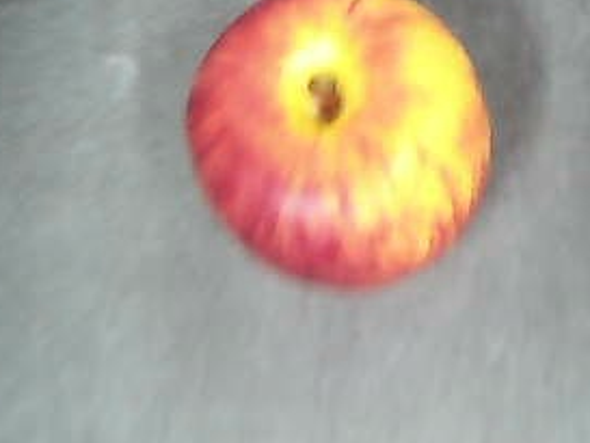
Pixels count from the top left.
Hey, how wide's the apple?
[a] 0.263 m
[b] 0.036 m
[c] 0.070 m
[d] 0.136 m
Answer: c
